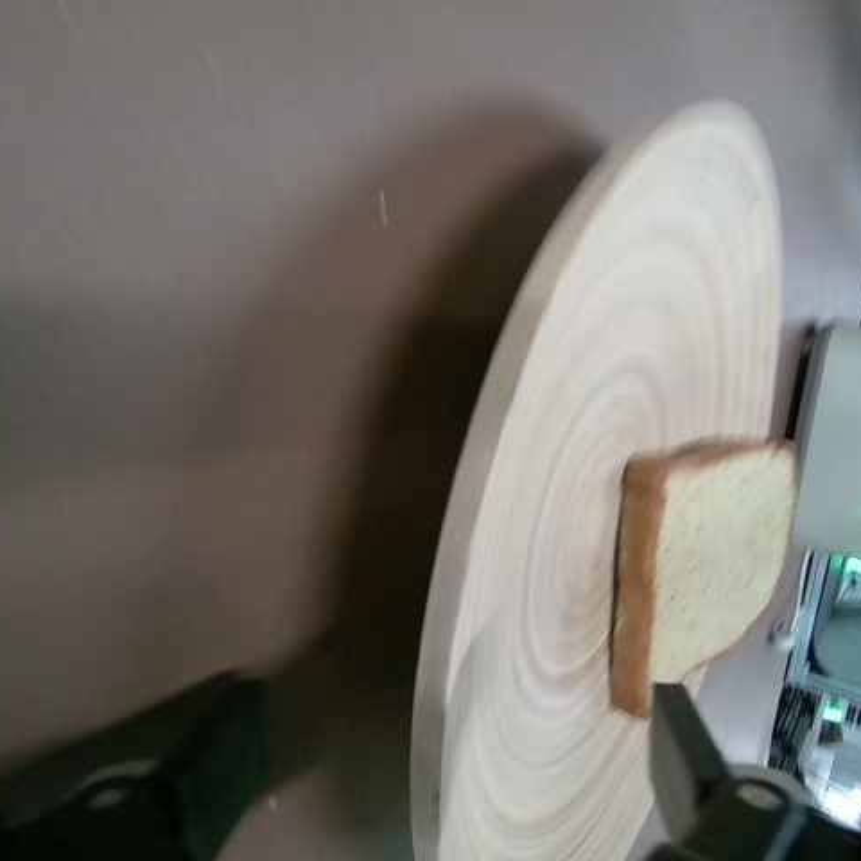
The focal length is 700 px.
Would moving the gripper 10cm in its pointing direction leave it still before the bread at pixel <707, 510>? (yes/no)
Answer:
yes
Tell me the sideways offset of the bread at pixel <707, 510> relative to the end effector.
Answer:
3.8in to the right
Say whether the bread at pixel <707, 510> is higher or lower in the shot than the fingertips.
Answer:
higher
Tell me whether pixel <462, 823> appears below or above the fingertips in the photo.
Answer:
below
